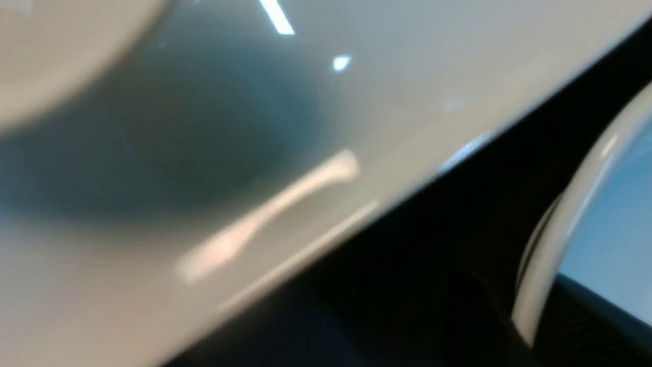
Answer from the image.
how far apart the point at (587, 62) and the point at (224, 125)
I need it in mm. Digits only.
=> 92
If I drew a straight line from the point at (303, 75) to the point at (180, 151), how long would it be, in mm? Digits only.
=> 30
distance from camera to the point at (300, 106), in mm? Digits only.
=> 100
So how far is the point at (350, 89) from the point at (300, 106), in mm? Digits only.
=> 12
